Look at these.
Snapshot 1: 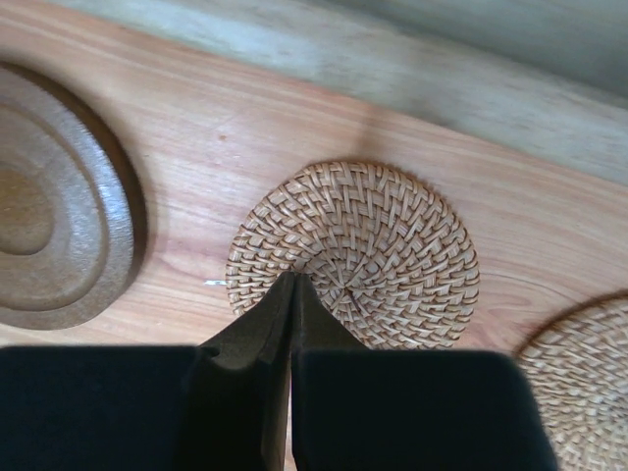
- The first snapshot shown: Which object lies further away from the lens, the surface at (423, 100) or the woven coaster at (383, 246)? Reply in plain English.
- The woven coaster at (383, 246) is the farther one.
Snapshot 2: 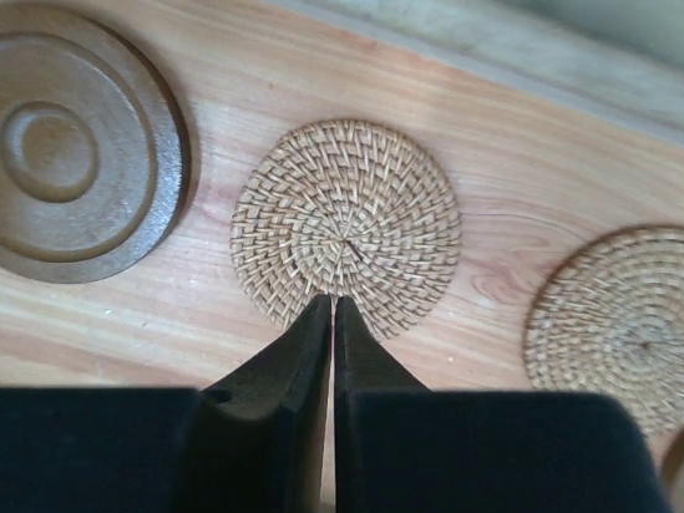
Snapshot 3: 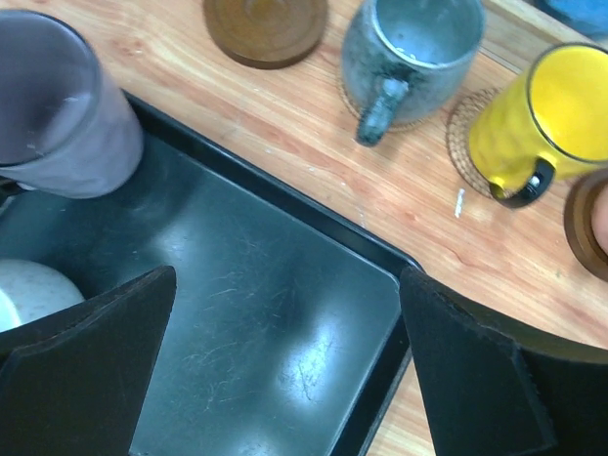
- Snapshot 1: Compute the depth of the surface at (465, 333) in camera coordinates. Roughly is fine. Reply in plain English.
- The depth is 0.16 m.
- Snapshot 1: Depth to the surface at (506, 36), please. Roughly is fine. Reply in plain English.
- Roughly 0.11 m.
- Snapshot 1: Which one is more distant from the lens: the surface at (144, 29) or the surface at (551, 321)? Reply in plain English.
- The surface at (551, 321), by depth.
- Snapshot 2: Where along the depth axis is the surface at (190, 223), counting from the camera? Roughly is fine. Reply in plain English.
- Close to 0.21 m.
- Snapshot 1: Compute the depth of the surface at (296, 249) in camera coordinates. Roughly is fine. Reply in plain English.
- 0.15 m or so.
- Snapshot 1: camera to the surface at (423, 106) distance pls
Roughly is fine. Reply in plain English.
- It's roughly 0.08 m from the lens.
